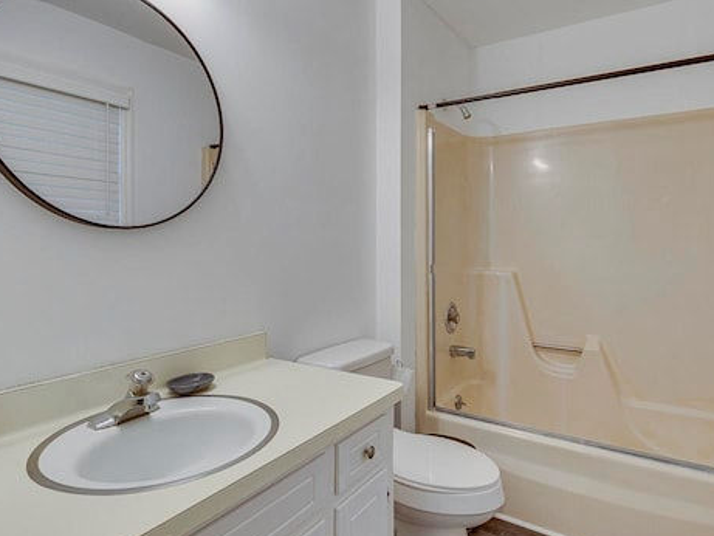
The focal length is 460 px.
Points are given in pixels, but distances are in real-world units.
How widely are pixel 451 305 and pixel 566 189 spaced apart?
92 centimetres

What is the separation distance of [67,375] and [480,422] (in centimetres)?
161

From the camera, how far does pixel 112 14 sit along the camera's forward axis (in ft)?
3.71

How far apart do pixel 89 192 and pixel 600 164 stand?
2370 millimetres

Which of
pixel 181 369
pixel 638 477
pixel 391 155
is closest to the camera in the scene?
pixel 181 369

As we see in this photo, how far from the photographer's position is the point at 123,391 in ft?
3.75

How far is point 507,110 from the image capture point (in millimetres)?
2667

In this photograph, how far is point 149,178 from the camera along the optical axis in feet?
4.00

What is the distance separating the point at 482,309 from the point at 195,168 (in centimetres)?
182

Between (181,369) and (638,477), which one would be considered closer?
(181,369)

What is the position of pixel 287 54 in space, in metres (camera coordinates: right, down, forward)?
(-0.25, -0.75, 1.62)

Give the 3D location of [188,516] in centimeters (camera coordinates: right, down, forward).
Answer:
(-25, 36, 69)

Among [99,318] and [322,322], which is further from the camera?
[322,322]

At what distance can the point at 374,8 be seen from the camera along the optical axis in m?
2.08

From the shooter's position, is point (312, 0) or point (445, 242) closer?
point (312, 0)

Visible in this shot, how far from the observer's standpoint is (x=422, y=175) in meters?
2.19

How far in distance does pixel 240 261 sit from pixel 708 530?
1.83m

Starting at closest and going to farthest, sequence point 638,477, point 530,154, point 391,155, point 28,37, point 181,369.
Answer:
point 28,37 < point 181,369 < point 638,477 < point 391,155 < point 530,154

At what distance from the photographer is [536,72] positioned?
8.65ft

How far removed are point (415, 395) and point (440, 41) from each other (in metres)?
1.83

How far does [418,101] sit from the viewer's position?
7.21 ft

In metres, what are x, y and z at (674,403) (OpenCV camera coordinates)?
(1.55, 0.66, 2.24)

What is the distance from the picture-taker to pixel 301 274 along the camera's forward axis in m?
1.70
